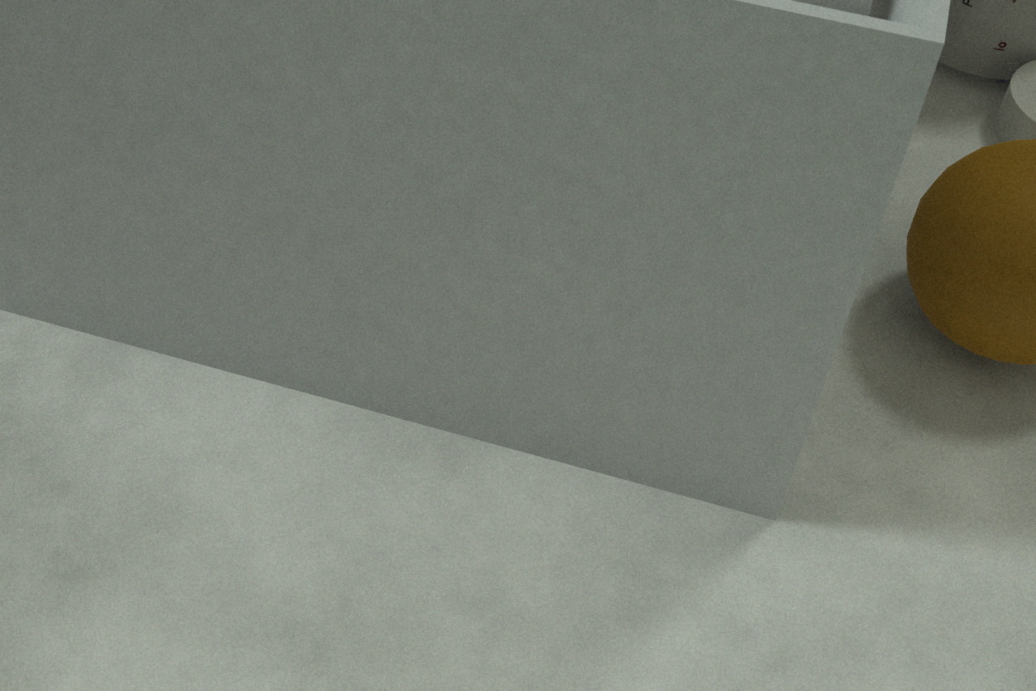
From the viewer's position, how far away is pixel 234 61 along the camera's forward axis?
312 mm

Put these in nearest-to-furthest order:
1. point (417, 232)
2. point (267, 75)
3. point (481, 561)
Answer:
point (267, 75)
point (417, 232)
point (481, 561)

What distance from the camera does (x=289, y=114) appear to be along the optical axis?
12.58 inches

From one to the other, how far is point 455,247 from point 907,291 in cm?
18.8

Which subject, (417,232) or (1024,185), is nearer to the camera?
(417,232)

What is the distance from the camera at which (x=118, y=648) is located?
1.131 ft

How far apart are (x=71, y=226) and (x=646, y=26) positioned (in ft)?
0.638

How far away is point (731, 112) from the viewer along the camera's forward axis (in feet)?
0.918

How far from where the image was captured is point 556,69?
0.285 meters

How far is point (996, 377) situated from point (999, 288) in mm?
48

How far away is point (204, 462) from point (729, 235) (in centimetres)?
17.6

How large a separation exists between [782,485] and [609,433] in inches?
2.03

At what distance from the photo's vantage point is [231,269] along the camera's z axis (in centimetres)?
37.1

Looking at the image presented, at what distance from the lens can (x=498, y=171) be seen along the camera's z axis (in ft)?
1.025

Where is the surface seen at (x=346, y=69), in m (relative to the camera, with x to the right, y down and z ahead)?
(-0.041, -0.065, 0.304)

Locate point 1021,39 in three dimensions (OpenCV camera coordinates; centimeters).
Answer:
(19.8, -12.0, 50.4)

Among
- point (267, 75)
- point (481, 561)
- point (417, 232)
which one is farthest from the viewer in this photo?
point (481, 561)

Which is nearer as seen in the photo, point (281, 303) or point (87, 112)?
point (87, 112)

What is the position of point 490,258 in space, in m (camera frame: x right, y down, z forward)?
(-0.007, -0.023, 0.336)

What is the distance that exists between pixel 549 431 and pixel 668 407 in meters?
0.041

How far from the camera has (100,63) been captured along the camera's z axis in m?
0.326

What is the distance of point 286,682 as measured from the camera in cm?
34.1
